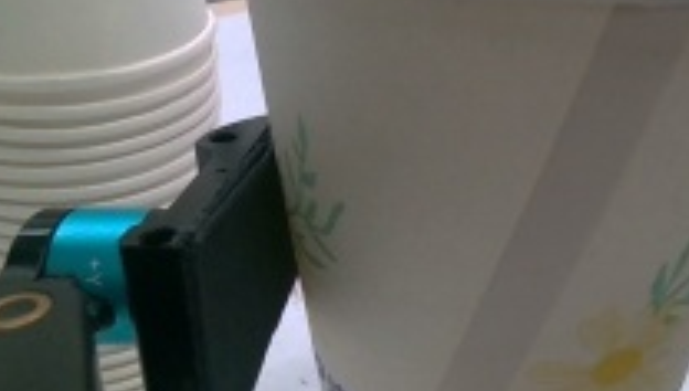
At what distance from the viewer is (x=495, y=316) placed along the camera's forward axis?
0.230 feet

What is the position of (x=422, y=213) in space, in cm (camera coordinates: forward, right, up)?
(6.6, 0.7, -0.2)

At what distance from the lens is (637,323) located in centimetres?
7.1

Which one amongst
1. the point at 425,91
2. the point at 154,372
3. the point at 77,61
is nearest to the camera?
the point at 425,91

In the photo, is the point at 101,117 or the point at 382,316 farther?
the point at 101,117

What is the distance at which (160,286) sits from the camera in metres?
0.074

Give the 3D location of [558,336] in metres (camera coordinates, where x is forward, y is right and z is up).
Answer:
(0.071, 0.021, -0.014)

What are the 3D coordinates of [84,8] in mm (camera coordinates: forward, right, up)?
(161, -55, 40)

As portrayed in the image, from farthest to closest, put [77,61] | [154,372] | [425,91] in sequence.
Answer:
[77,61] → [154,372] → [425,91]

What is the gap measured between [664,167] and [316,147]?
33 mm

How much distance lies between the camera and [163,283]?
0.074m

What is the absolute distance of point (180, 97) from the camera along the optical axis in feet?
0.607

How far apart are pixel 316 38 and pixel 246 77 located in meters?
0.355

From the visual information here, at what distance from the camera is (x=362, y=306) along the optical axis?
7.9 centimetres

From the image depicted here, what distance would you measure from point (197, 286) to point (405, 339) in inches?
0.87

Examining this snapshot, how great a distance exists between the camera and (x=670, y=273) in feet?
0.224

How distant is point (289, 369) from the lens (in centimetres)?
23.2

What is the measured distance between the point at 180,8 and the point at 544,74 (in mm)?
141

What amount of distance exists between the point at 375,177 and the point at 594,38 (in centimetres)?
2.4

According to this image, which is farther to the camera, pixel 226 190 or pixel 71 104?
pixel 71 104

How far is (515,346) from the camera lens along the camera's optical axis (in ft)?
0.236

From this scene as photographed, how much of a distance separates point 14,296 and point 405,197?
0.037 m

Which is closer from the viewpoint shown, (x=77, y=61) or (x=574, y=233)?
(x=574, y=233)
